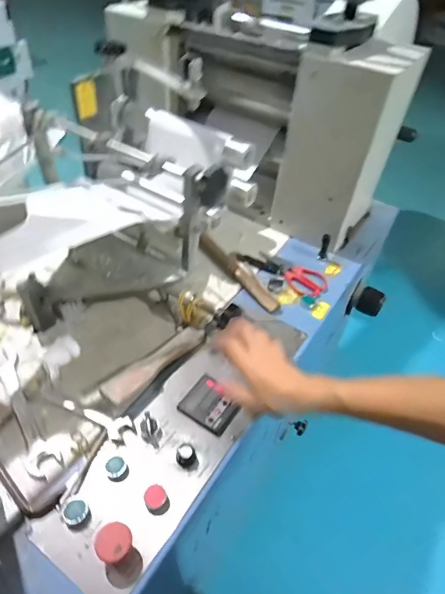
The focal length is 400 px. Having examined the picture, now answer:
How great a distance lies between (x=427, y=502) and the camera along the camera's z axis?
3.815ft

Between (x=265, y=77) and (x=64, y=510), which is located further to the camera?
(x=265, y=77)

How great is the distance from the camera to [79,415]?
21.62 inches

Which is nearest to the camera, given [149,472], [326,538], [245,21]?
[149,472]

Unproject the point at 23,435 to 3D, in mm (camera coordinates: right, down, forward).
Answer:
(-267, 186, 522)

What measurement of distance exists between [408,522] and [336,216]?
0.975 m

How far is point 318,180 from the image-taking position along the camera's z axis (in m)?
0.810

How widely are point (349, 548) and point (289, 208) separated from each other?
1.088 metres

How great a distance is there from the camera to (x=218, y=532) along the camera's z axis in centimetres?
130.4

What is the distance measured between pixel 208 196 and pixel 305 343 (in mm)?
306

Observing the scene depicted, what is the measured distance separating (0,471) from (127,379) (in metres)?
0.188

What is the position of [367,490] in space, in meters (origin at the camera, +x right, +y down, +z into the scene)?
(0.465, 0.620, 1.263)

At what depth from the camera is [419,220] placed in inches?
89.78

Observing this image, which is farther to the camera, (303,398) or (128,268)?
(128,268)

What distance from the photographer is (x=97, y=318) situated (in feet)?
2.227

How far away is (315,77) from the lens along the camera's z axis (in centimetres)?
68.6

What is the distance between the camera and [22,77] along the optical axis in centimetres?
220.3

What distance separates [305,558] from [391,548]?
0.265 meters

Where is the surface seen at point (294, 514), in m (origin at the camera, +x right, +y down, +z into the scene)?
(0.241, 0.732, 1.321)

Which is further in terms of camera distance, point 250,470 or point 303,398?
point 250,470

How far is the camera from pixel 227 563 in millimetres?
1273

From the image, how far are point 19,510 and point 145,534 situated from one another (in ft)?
0.493

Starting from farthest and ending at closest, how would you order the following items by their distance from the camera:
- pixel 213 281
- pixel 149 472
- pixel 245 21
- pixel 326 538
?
pixel 326 538 > pixel 245 21 > pixel 213 281 > pixel 149 472
